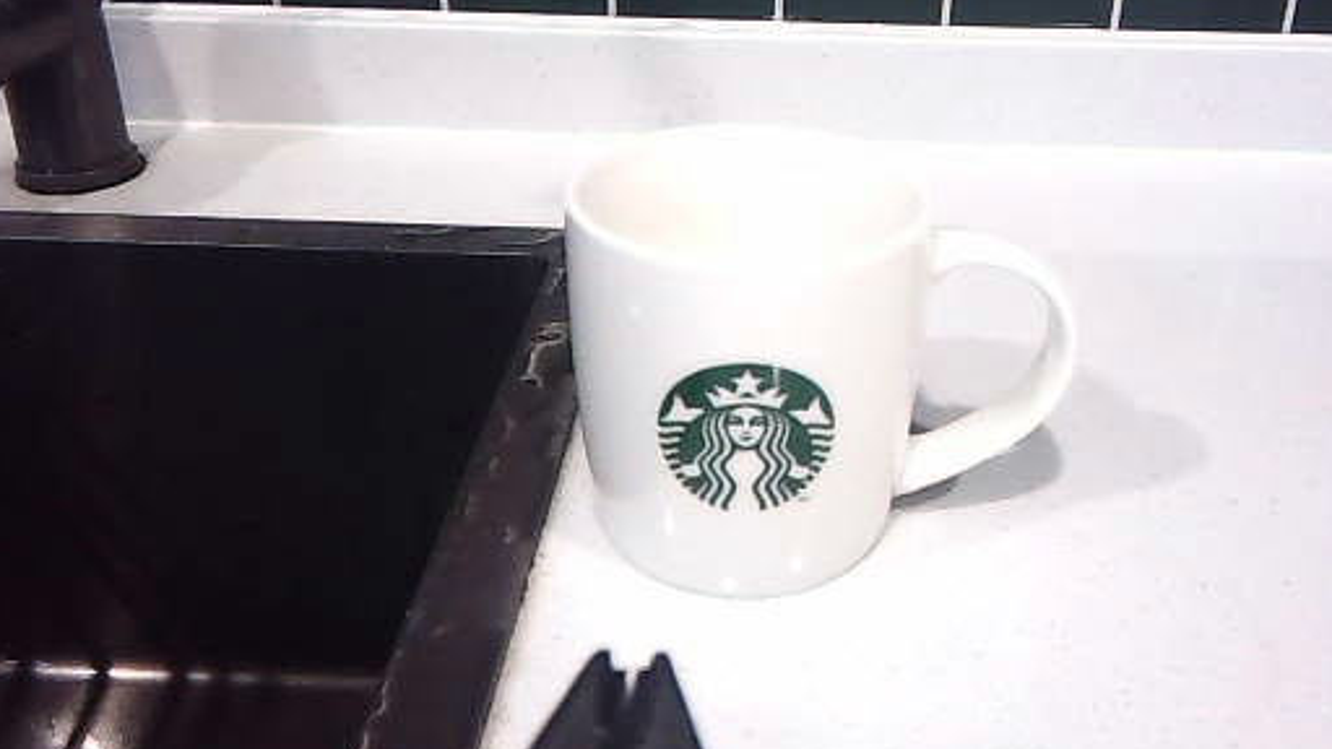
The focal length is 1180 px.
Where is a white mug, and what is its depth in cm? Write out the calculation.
Pixel: (695, 211)
Endpoints: (576, 368), (1072, 342)
Size in the image = √((1072 − 576)² + (368 − 342)²) = 497 px
Real size ≈ 12.0 cm
Depth = focal length × real size / size in the image = 1180 × 12.0 / 497 = 28.5 cm
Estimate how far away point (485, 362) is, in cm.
44.5
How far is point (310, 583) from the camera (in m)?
0.489
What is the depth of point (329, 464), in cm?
46.5
